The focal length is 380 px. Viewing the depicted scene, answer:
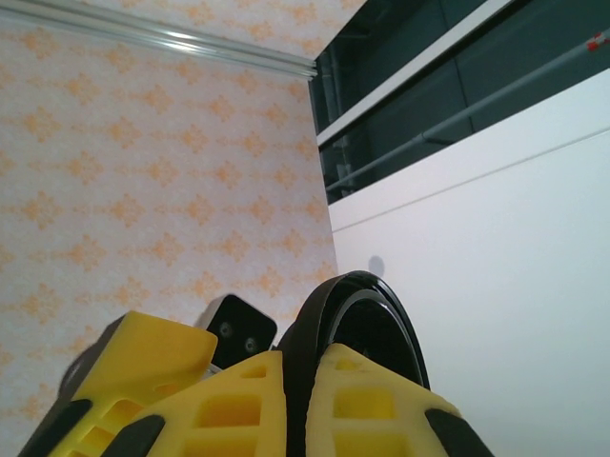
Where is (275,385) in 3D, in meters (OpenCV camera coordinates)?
(-0.005, 0.030, 0.071)

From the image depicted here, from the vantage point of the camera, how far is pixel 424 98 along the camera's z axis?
2.774 m

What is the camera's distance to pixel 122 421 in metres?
0.113

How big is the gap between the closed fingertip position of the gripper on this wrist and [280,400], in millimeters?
28

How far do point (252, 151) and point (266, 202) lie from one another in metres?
0.109

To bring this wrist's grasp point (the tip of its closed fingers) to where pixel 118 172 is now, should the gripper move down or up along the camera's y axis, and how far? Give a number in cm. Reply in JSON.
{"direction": "up", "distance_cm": 13.1}

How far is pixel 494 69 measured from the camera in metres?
2.332

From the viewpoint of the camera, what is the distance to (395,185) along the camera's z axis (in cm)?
218.9

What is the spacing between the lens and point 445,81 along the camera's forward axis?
8.617ft

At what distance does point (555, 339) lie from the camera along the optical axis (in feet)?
4.805

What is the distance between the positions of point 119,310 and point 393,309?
1.864 ft

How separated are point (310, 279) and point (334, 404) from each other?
711 millimetres

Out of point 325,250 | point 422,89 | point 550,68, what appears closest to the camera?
point 325,250

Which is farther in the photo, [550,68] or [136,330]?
[550,68]

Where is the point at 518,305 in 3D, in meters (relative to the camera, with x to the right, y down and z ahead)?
(0.930, 0.322, 1.581)

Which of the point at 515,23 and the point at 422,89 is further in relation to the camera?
the point at 422,89

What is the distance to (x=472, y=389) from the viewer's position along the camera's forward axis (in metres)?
1.740

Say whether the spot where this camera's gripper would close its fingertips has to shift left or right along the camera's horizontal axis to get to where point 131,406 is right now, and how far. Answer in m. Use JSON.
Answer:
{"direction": "left", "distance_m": 0.052}

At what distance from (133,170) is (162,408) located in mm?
656

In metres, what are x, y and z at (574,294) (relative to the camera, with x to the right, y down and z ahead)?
(1.043, 0.249, 1.413)

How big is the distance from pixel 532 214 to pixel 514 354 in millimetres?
602

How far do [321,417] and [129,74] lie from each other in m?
0.759

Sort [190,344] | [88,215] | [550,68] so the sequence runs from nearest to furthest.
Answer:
[190,344] < [88,215] < [550,68]

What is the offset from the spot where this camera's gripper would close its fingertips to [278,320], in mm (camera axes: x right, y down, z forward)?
(-43, 141, 632)

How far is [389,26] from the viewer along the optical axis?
321.9 centimetres

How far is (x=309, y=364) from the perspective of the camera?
0.080 meters

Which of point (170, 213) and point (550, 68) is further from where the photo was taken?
point (550, 68)
